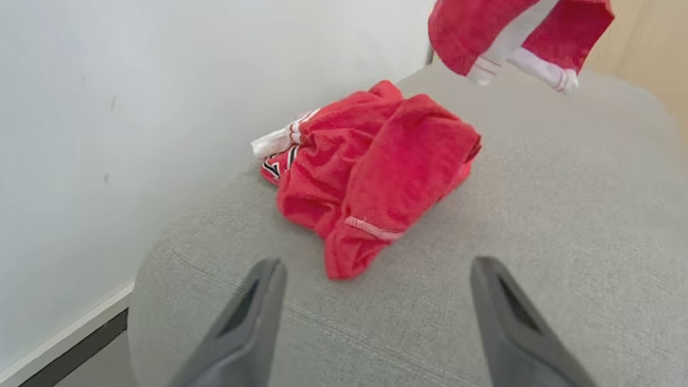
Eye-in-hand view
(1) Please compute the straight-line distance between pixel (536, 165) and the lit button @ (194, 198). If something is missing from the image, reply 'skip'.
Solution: skip
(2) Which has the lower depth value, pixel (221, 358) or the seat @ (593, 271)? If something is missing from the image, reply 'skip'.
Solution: Pixel (221, 358).
